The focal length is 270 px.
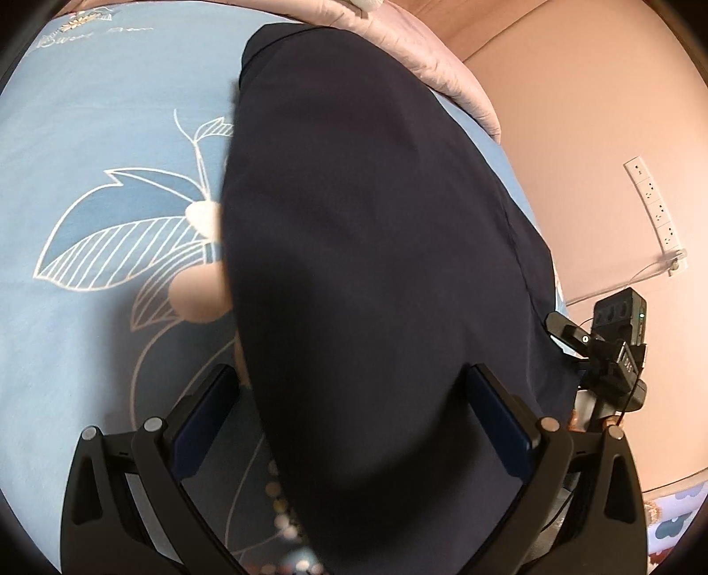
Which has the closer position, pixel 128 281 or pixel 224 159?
pixel 128 281

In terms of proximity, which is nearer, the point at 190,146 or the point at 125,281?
the point at 125,281

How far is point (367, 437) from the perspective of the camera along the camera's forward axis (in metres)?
0.089

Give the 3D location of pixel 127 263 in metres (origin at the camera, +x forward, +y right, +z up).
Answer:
(0.086, -0.098, 0.012)

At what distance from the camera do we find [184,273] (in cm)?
10.2

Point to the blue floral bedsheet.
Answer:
(89, 133)

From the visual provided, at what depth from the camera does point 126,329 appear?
0.262 feet

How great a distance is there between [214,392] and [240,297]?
0.126 feet

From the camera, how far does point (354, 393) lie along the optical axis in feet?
0.297

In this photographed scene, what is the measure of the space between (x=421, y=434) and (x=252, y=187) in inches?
5.01

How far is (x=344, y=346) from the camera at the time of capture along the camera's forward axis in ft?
0.305

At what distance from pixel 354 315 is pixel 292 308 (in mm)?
22

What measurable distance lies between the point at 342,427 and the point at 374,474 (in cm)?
2.5

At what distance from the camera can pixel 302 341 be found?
0.304 feet

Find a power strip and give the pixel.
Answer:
(655, 212)

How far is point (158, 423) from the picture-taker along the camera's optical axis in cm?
6.0

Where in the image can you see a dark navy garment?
[376, 266]

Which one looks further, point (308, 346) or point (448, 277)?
point (448, 277)

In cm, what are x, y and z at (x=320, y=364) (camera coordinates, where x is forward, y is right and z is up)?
(9.1, -1.2, -2.5)

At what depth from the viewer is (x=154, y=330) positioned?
87 mm
